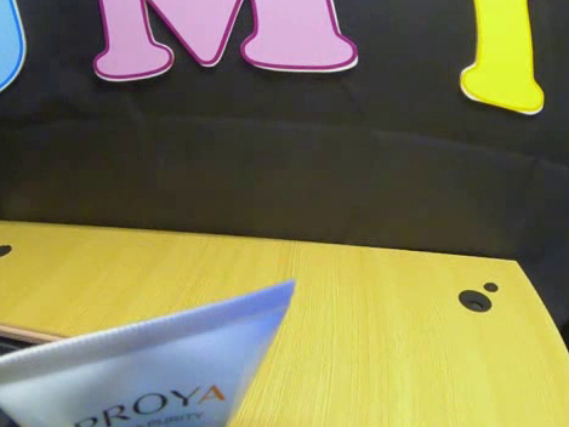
- the tube @ [137, 403] camera distance: 6.8 cm
- 3D dist the spot at [192, 376] to the tube @ [137, 403]: 1.3 cm
- the spot at [32, 165] vs the spot at [75, 23] nearer: the spot at [75, 23]
